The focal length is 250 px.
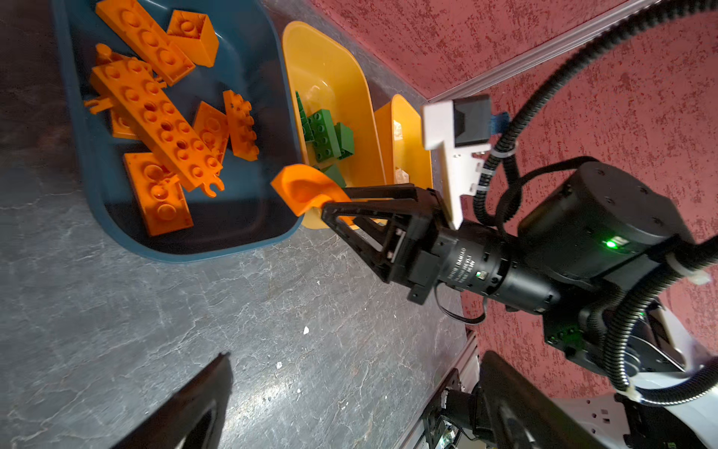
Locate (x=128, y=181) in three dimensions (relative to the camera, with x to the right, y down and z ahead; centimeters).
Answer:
(-18.8, -3.2, 20.8)

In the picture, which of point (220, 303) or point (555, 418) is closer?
point (555, 418)

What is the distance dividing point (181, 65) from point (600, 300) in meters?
0.40

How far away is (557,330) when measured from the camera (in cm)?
20.5

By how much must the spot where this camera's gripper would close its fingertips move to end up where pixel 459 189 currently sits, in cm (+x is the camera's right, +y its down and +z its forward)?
(7.4, -7.3, 8.6)

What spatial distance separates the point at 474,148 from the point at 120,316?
0.950 ft

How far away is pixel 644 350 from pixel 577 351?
4.2 cm

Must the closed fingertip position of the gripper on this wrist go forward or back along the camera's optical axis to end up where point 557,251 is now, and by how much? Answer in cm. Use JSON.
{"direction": "forward", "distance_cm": 7.5}

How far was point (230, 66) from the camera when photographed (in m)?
0.29

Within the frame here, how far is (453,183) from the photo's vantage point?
0.18m

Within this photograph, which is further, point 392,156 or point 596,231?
point 392,156

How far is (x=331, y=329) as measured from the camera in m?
0.36

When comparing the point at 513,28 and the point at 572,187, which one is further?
the point at 513,28

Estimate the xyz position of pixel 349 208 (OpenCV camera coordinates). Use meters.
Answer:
(-0.006, -0.011, 0.208)

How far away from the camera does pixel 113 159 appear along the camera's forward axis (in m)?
0.20

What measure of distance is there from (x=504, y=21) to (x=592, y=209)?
61.9 cm

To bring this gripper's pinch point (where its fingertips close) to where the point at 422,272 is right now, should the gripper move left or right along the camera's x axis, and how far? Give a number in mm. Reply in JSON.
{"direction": "right", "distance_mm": 50}

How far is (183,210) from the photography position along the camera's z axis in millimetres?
227

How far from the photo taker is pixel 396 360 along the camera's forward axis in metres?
0.47

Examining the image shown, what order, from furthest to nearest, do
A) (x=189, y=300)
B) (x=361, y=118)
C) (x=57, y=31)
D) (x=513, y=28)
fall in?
(x=513, y=28)
(x=361, y=118)
(x=189, y=300)
(x=57, y=31)

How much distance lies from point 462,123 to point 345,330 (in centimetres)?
31.1

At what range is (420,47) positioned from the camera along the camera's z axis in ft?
1.99

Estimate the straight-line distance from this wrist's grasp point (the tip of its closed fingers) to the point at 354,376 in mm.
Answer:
329

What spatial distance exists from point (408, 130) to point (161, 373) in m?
0.56

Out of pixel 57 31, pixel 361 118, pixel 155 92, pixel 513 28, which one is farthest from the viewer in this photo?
pixel 513 28

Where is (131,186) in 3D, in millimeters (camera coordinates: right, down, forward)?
(-186, -28, 208)

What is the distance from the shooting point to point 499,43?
0.64 metres
